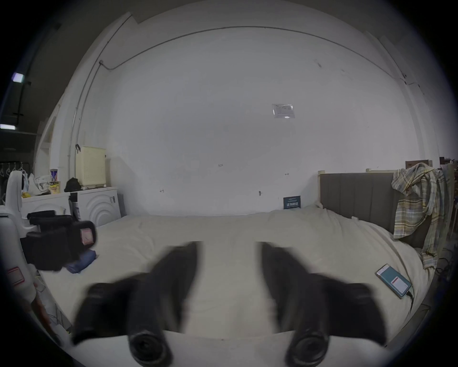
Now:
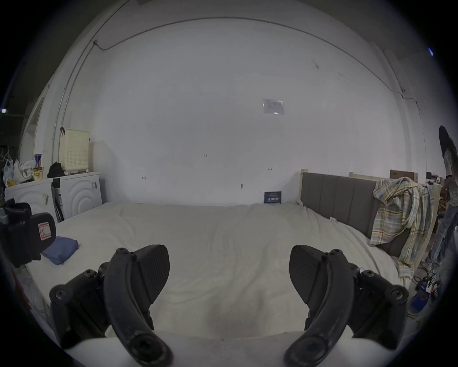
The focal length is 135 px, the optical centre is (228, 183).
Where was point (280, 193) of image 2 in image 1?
[299, 197]
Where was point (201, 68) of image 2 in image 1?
[208, 80]
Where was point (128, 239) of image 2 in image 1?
[148, 249]
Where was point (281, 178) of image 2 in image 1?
[298, 182]
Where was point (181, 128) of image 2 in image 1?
[195, 140]
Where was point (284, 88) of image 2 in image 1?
[292, 91]
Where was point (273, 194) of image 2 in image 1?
[292, 199]
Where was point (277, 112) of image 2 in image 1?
[287, 116]
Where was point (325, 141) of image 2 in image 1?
[338, 140]
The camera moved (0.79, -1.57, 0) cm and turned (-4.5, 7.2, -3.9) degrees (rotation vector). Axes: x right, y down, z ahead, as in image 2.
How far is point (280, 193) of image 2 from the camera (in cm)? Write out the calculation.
Same point in image 1: (299, 197)
Lens distortion: too large to triangulate
Estimated depth ~ 126.1 cm
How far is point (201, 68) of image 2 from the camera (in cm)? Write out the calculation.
Same point in image 1: (208, 80)
Lens distortion: too large to triangulate
Estimated depth ~ 107.8 cm
